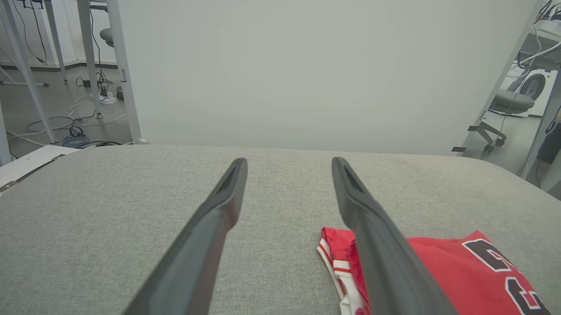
What's the camera depth reading for the surface at x=497, y=264 in millimetres? Leave out the unit.
214
What's the z-distance of the surface at x=248, y=135 from the camera in millimetres? Leave out the unit.
710
Find the distance between the surface at x=464, y=299 and the surface at x=312, y=251. Give it in millimetres. Leave out the unit.
147
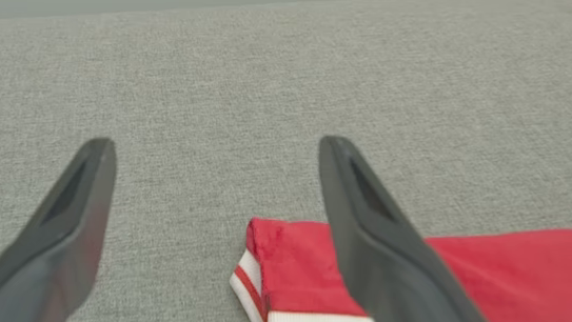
What's the camera depth reading for the surface at x=565, y=2 in millimetres? Leave out the unit.
482
What's the z-distance of the surface at x=195, y=76 from the camera in millimetres? Leave out the unit.
318
Find the distance between the surface at x=93, y=240 and the surface at x=0, y=21. Give it in millimetres. Leave out the unit.
365
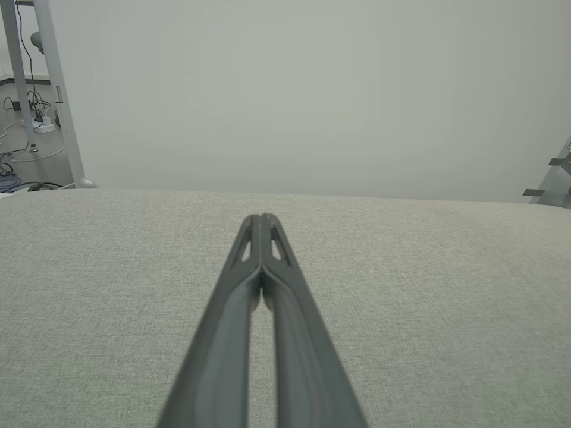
What's the camera depth reading for the surface at x=215, y=207 in millimetres? Leave out the unit.
392
What's the z-distance of the surface at x=178, y=338 from the camera in millimetres? Leave out the unit.
223
Find the distance between the surface at x=528, y=37 and the surface at x=375, y=368. Give it in millimetres. Leave out the unit.
738
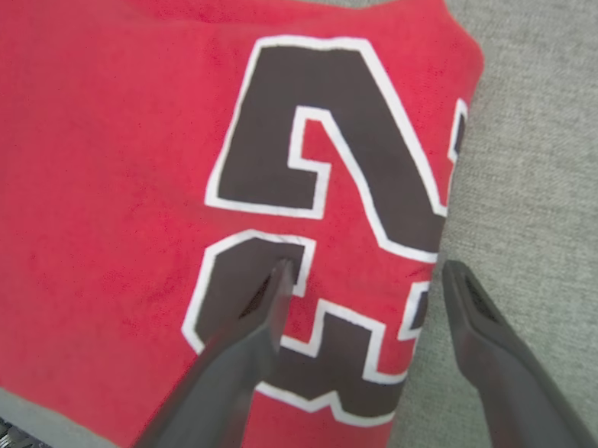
What's the camera depth reading for the surface at x=458, y=253 in millimetres? Leave out the unit.
105
What's the z-distance of the surface at x=51, y=358 from the camera in millimetres? Leave out the unit.
150
Find the distance between the surface at x=193, y=430 and the surface at x=145, y=385. Give it in millimetres. Leave out the unit.
89
